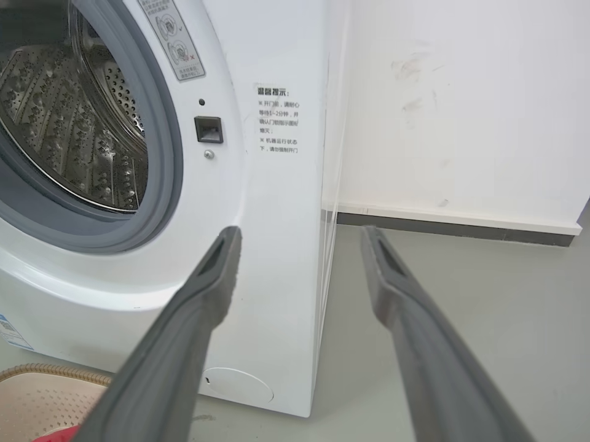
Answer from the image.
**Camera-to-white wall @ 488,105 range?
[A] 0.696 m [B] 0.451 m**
A

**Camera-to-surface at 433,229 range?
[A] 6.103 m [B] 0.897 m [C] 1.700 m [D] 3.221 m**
B

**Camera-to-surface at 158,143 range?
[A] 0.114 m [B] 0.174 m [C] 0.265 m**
C

